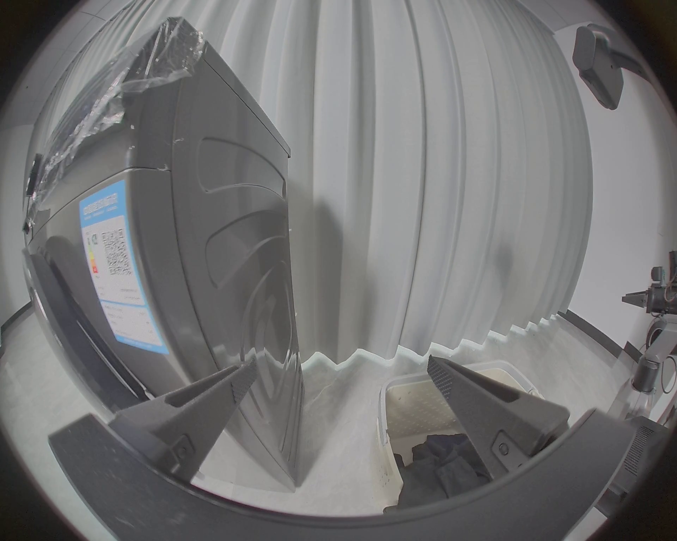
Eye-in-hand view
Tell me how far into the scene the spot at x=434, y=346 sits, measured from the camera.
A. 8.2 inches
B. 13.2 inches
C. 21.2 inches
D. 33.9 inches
D
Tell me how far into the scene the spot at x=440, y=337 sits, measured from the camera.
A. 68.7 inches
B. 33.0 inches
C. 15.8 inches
B
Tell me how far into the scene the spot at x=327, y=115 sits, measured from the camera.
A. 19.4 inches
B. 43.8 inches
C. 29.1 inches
A
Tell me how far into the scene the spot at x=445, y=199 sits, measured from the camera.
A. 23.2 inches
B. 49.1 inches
A
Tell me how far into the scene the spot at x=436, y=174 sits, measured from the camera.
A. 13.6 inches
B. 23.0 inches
B
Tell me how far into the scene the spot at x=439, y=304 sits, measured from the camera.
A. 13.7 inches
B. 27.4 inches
B
